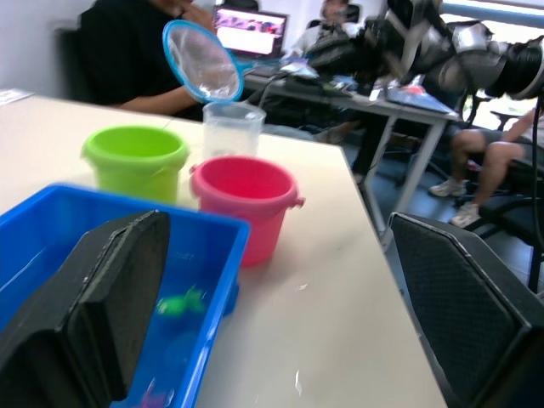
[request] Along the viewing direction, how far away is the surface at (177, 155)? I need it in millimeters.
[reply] 397mm
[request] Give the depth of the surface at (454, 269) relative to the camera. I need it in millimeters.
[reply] 70mm
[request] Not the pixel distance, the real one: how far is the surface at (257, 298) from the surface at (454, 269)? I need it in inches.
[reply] 11.4in
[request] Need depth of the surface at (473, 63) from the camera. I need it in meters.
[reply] 0.385m
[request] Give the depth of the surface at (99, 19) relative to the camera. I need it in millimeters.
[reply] 892mm
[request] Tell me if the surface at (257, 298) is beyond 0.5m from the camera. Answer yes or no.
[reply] no
